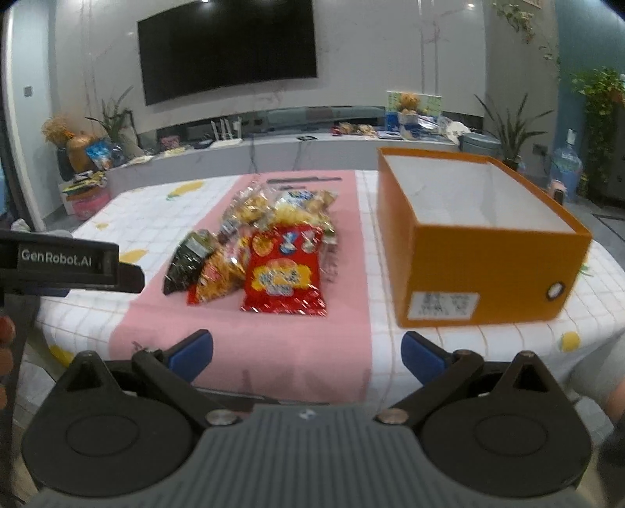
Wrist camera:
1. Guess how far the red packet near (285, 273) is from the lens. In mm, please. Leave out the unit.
324
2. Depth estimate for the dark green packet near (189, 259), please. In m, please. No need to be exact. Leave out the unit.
0.36
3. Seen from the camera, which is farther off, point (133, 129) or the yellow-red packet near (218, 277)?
point (133, 129)
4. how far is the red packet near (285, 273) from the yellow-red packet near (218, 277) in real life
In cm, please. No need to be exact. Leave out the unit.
8
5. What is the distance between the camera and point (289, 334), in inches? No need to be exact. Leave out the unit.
11
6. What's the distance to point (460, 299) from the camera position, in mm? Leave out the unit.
253
